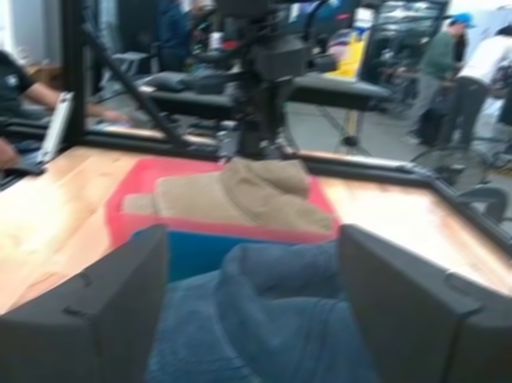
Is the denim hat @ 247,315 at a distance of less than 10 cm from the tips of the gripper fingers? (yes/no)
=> No
